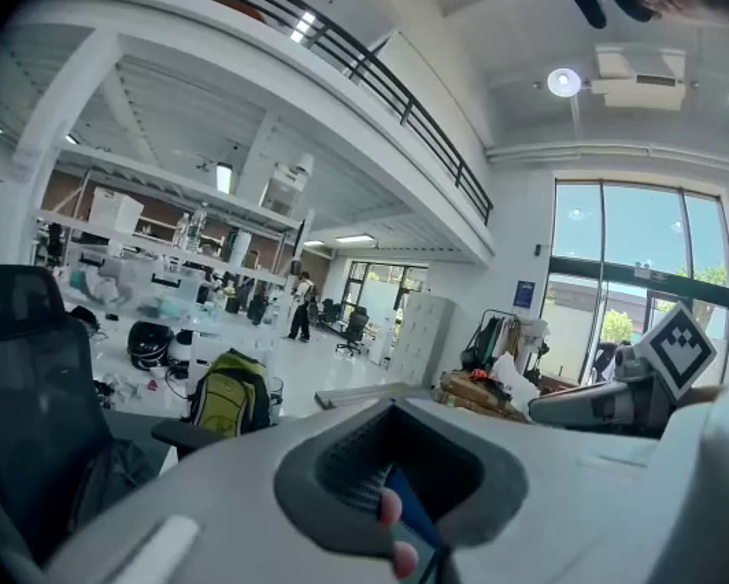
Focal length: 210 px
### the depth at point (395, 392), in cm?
292.5 centimetres

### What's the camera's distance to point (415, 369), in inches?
142.8 inches

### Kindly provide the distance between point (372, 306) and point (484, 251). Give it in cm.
342.4 centimetres

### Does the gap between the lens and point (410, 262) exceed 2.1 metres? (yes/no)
yes

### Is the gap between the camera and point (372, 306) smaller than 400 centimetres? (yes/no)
no

